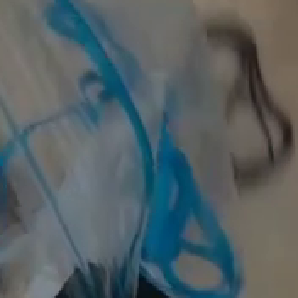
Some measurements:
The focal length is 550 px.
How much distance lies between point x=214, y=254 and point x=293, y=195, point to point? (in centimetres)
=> 4.1cm
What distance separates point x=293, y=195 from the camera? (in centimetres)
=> 24.1cm
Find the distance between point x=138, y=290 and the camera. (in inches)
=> 3.5in
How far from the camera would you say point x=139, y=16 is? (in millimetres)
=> 265mm
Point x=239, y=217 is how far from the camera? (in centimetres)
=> 24.2cm
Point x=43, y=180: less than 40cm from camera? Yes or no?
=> yes
